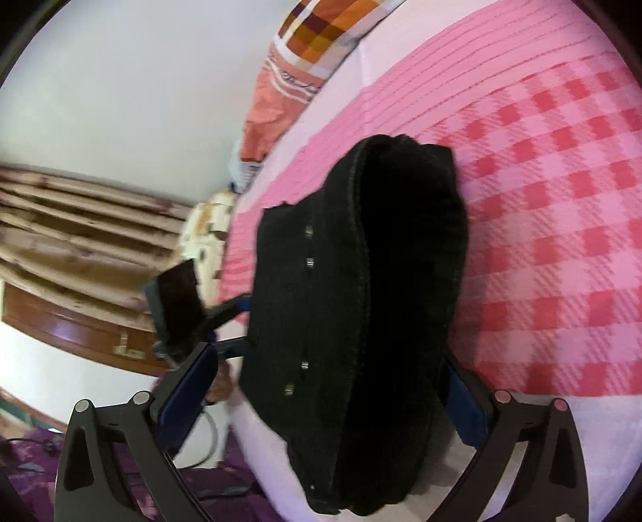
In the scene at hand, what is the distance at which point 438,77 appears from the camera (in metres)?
0.13

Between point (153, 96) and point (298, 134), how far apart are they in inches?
22.93

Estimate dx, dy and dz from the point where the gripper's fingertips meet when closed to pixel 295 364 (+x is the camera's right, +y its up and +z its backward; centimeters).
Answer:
(-1.7, -2.4, -2.5)

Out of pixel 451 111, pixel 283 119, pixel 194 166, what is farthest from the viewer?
pixel 194 166

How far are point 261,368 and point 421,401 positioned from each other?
153 mm

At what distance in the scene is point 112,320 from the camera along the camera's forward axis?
91.9 cm

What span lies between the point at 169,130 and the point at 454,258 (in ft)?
3.20

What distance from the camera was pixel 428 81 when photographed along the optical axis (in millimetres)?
141

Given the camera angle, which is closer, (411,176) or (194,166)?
(411,176)

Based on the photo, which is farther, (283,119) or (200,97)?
(200,97)

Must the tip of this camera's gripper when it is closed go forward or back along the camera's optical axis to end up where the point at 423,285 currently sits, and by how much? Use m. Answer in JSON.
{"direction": "back", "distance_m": 0.037}

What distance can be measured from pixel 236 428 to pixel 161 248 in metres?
1.07

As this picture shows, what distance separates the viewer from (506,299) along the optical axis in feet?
0.27

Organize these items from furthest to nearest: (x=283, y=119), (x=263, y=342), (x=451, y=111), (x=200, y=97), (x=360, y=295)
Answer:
(x=200, y=97)
(x=283, y=119)
(x=263, y=342)
(x=451, y=111)
(x=360, y=295)

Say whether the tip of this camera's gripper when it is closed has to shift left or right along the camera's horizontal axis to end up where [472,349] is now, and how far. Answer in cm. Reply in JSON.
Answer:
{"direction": "right", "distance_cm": 6.7}

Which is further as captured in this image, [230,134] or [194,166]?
[194,166]

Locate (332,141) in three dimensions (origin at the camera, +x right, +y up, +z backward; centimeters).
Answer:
(1.5, 16.0, -27.2)

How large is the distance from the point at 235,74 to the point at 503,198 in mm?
701

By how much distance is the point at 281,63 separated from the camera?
0.34 m

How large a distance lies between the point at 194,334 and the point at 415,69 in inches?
14.02

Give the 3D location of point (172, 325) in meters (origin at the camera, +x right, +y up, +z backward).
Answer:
(-0.164, -0.058, -0.237)

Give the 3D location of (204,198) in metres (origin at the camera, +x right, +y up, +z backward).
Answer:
(-0.594, 0.381, -1.142)

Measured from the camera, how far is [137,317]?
1005mm

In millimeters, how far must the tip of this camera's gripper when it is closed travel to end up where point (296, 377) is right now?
40

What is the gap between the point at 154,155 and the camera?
78.0 centimetres

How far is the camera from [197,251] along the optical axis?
2.670ft

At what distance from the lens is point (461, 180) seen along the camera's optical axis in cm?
11.4
